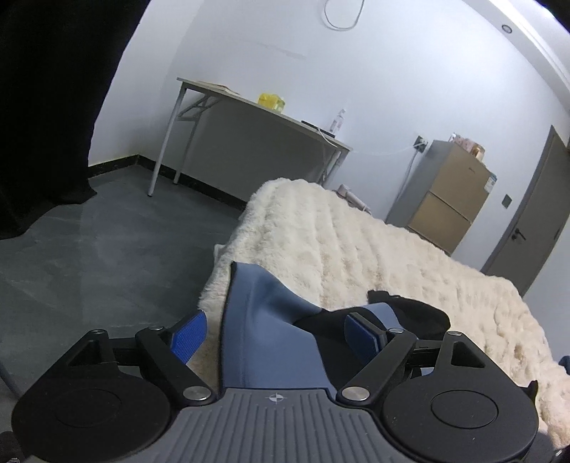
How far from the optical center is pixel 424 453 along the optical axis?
3.6 centimetres

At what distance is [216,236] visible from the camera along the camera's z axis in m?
1.470

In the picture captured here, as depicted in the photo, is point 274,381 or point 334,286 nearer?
point 274,381

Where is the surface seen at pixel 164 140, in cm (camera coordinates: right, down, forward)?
(-64.2, -66.4, 136.0)

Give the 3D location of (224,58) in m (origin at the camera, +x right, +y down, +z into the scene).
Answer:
(-0.348, -1.343, 1.450)

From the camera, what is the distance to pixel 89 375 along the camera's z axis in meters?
0.058

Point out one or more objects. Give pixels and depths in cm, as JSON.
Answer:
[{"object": "fluffy cream blanket", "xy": [374, 242], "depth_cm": 70.9}, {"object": "cabinet", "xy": [449, 192], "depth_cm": 127.3}, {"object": "grey floor", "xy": [107, 249], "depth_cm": 98.5}, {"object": "folding table", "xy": [218, 90], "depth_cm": 118.9}]

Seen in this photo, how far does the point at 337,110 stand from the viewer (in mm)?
1532

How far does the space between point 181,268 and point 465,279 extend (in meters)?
1.115

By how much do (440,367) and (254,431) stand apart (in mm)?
60

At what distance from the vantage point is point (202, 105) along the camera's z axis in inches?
59.10

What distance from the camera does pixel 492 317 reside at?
2.302 ft

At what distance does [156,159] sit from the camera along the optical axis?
1813 millimetres

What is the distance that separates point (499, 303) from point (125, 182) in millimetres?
2151

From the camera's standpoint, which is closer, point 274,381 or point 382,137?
point 274,381

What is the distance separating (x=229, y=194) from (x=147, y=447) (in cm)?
189.7

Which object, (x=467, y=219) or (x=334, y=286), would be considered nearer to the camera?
(x=334, y=286)

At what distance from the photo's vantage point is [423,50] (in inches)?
48.66
